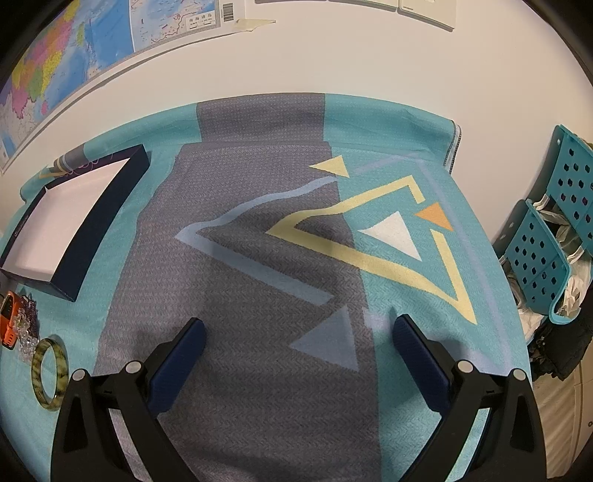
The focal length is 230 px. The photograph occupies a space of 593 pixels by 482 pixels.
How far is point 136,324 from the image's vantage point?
11.0cm

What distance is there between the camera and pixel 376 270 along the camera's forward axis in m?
0.129

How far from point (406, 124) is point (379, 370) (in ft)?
0.972

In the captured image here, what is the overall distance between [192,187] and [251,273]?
0.366 feet

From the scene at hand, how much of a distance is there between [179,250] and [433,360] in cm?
15.8

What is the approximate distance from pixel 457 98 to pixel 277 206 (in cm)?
32.2

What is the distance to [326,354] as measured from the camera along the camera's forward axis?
10.3 cm

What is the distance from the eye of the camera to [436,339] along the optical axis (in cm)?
10.2

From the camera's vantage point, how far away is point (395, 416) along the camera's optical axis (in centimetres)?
8.1

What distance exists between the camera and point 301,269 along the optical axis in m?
0.132

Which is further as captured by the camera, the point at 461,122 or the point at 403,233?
the point at 461,122

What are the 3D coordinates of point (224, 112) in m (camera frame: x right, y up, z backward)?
(-0.096, 0.188, -0.241)

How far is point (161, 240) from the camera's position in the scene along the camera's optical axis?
147 mm

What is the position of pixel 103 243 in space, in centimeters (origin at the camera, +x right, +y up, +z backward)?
(-17.7, 1.2, -15.0)

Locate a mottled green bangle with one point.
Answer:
[50, 372]

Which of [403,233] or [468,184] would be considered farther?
[468,184]

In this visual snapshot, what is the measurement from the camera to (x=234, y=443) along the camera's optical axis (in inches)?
2.97

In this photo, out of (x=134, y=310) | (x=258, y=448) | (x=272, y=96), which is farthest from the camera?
(x=272, y=96)
